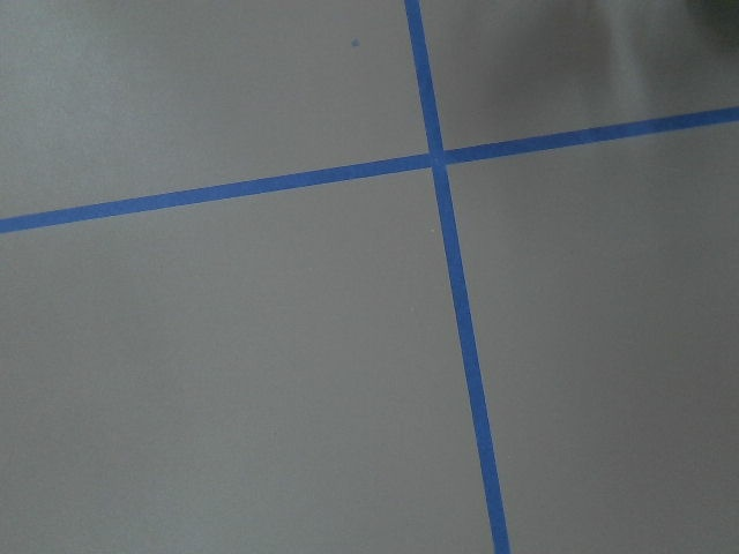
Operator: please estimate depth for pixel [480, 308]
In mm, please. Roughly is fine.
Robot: 362 mm
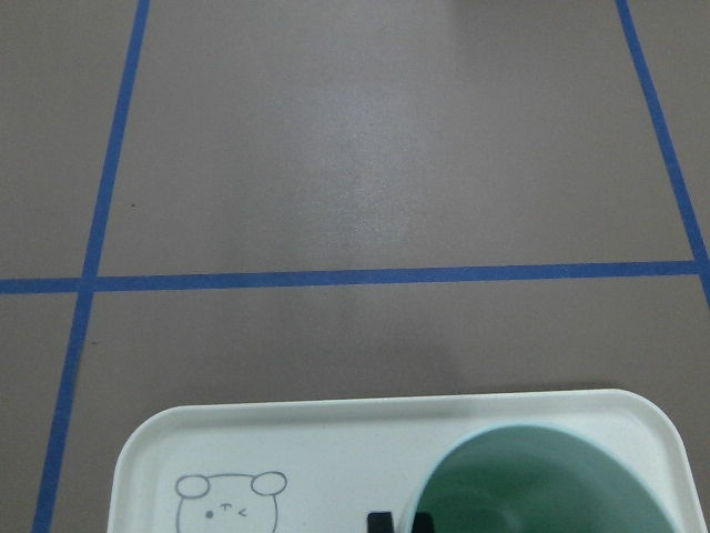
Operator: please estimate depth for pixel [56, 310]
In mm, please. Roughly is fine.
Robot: 320 mm
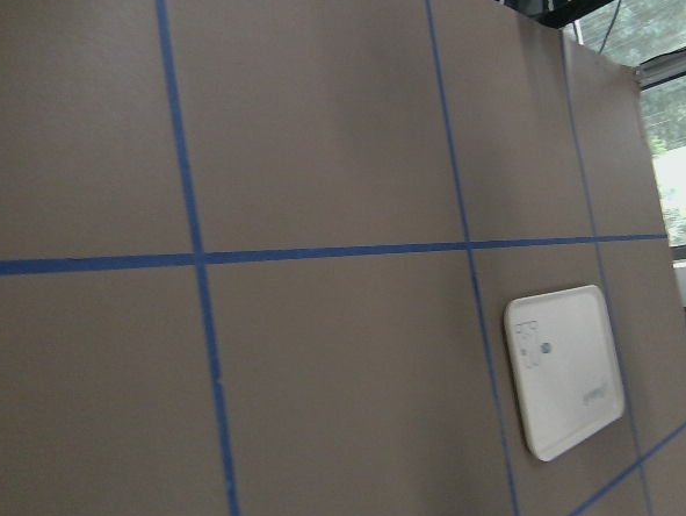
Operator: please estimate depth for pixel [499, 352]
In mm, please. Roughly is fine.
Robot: 731 mm
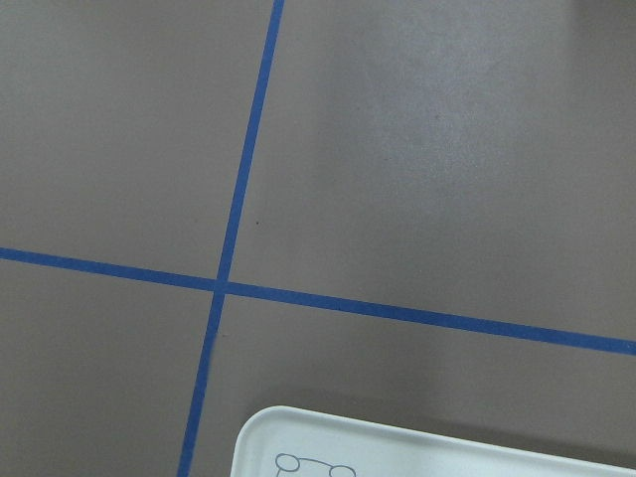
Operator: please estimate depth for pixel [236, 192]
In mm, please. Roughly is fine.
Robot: 394 mm
